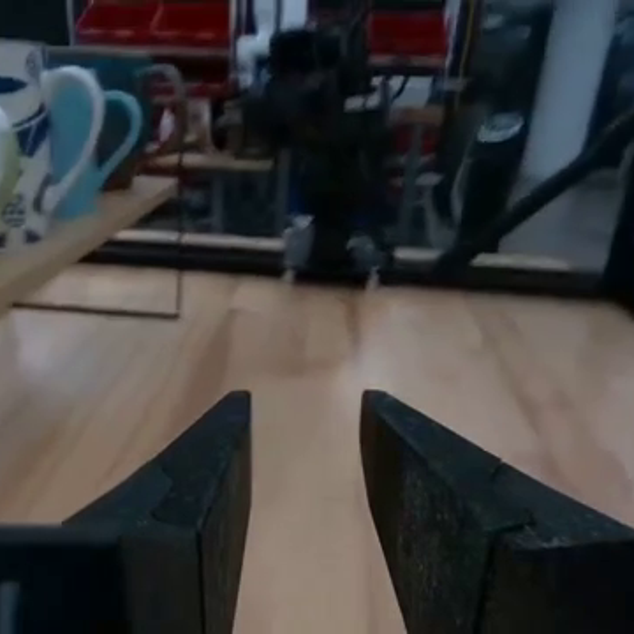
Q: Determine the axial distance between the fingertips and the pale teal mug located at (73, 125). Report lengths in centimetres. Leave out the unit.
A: 24.8
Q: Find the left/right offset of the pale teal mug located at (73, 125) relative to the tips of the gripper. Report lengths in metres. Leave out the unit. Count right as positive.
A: -0.120
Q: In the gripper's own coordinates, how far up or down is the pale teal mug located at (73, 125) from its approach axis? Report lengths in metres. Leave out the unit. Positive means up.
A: 0.050
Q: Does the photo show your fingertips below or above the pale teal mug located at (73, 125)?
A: below
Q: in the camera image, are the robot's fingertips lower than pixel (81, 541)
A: no
